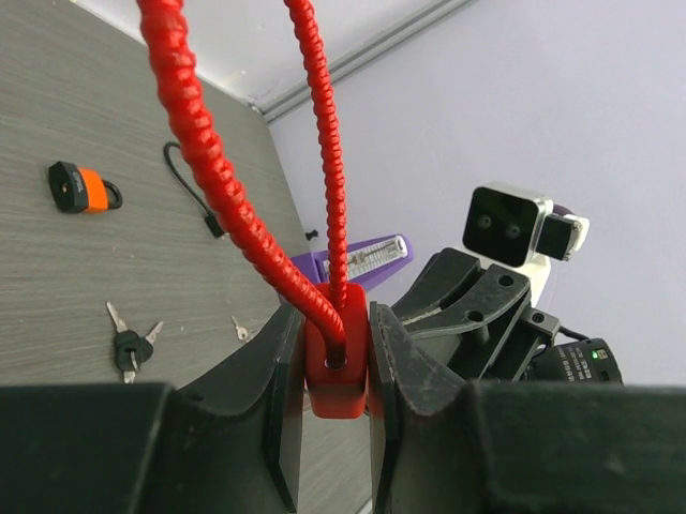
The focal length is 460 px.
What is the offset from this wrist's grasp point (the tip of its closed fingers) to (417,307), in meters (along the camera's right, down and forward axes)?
(0.039, 0.006, 0.071)

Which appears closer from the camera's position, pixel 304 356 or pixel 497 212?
pixel 304 356

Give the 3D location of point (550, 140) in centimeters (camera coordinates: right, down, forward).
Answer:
(34.0, -19.0, 75.6)

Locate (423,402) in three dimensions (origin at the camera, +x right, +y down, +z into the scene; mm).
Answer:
(12, 22, 69)

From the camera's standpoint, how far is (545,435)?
3.2cm

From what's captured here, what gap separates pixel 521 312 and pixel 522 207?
6.0 centimetres

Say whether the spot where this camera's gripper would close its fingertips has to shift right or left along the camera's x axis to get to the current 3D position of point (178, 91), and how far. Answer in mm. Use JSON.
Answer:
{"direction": "left", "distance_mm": 19}

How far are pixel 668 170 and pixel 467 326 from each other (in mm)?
668

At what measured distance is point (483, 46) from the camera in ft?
2.648

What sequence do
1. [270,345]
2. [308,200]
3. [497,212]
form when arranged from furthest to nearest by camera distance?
[308,200]
[497,212]
[270,345]

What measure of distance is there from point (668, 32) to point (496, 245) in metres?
0.683

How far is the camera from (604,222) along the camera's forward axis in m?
0.719

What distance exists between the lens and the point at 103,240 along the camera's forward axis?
17.62 inches

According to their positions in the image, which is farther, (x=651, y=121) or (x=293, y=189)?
(x=293, y=189)

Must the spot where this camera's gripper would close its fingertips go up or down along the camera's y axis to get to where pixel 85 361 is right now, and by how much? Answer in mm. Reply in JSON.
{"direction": "down", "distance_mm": 69}

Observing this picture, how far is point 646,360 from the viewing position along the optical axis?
68.5 centimetres

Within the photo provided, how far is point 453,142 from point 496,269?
0.623m

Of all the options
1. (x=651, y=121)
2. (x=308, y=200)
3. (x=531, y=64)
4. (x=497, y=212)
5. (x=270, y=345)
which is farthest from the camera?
(x=308, y=200)

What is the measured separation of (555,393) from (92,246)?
47.4cm

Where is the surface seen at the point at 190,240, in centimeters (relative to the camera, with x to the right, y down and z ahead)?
(-18.7, -2.0, 56.5)

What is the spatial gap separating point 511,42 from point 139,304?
72.5cm

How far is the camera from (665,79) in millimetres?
700

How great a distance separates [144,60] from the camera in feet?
2.057

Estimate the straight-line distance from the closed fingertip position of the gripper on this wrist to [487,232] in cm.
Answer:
15.5

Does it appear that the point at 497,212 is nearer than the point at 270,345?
No

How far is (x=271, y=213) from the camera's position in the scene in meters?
0.784

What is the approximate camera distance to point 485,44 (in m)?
0.806
